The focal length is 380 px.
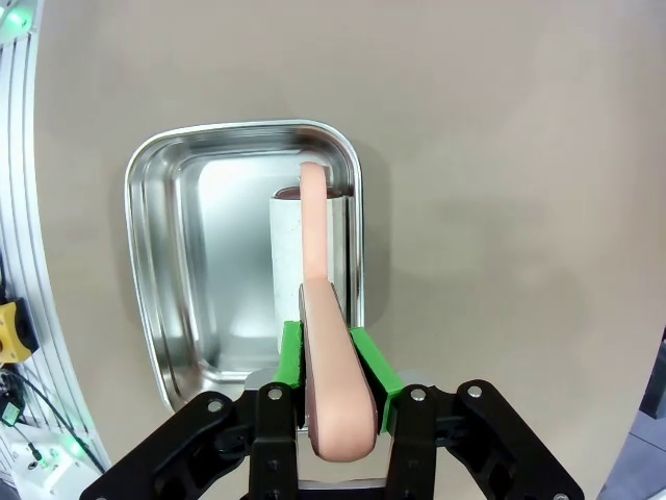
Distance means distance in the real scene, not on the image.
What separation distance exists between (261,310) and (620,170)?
1.042ft

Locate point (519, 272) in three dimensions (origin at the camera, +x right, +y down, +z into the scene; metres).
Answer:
(0.143, 0.011, 0.267)

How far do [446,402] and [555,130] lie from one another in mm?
237

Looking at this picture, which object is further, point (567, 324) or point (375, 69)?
point (567, 324)

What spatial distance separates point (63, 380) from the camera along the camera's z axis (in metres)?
0.434

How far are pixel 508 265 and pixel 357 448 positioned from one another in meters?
0.215

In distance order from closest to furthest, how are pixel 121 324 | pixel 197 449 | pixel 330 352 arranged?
pixel 197 449 < pixel 330 352 < pixel 121 324

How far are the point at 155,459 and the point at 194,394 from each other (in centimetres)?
17.9

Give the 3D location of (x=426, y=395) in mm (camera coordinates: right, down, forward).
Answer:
(27, 40, 104)

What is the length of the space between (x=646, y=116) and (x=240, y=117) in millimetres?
349

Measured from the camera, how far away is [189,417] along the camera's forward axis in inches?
3.63

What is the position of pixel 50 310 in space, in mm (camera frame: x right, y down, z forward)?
(-386, 72, 408)

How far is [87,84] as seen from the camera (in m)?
0.214

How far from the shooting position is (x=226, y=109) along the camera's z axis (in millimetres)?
228

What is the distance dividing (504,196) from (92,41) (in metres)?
0.328

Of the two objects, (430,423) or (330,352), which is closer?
(430,423)

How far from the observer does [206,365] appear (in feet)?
0.869

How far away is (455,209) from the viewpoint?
253mm

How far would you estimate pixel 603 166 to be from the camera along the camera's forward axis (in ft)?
0.821

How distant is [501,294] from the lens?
0.889 ft

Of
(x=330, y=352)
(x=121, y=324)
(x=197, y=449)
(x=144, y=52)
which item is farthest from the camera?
(x=121, y=324)

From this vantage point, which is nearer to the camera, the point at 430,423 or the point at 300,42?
the point at 430,423

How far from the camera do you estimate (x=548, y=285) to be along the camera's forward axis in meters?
0.272
